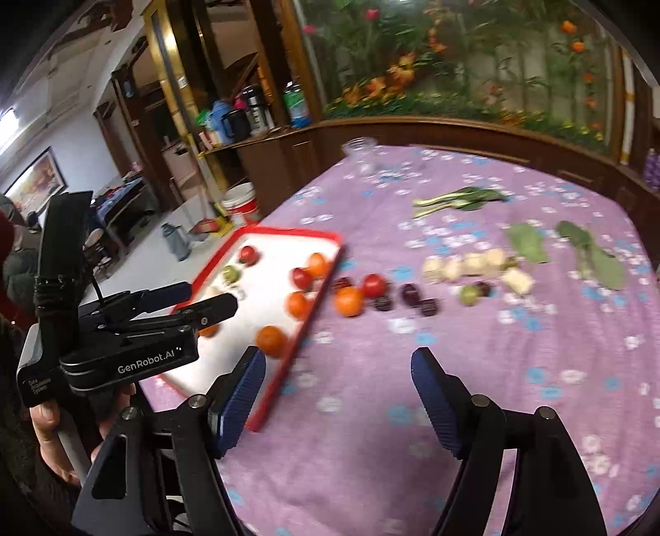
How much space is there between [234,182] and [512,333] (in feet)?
7.74

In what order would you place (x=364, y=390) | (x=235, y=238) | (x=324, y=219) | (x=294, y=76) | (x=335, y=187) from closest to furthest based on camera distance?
(x=364, y=390), (x=235, y=238), (x=324, y=219), (x=335, y=187), (x=294, y=76)

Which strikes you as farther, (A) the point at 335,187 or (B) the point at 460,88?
(B) the point at 460,88

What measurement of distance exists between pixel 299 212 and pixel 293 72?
1.45 metres

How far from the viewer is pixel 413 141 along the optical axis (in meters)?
1.17

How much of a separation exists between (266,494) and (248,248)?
0.35 meters

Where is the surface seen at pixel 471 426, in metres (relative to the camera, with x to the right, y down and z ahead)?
(0.044, 0.047, 0.065)

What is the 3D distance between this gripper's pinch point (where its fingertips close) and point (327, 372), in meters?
0.15

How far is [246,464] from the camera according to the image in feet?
0.65

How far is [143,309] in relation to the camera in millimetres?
171

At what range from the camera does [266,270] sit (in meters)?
0.39

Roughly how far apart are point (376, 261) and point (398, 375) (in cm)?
17.7

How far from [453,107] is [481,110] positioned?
151 mm

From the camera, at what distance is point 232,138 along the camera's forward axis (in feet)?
4.80

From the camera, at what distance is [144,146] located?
2.33m

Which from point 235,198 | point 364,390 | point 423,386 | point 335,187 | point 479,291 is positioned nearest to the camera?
point 423,386

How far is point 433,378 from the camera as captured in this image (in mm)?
89

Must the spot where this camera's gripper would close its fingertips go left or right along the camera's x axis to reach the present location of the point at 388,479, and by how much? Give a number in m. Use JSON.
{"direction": "right", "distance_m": 0.045}

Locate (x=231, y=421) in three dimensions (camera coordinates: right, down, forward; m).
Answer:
(-0.037, 0.048, 0.073)

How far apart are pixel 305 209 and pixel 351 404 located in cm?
40.6

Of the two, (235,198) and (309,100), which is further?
(235,198)

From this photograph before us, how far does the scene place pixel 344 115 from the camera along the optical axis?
4.157ft

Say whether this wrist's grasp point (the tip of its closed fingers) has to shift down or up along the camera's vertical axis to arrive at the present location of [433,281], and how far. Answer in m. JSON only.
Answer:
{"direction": "up", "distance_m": 0.039}

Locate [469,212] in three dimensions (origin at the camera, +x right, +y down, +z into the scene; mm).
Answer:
(244, -130, 408)

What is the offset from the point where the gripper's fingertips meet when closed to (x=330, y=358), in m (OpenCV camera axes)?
(-0.009, 0.047, 0.148)

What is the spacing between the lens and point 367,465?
188 mm

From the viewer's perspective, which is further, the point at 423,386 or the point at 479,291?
the point at 479,291
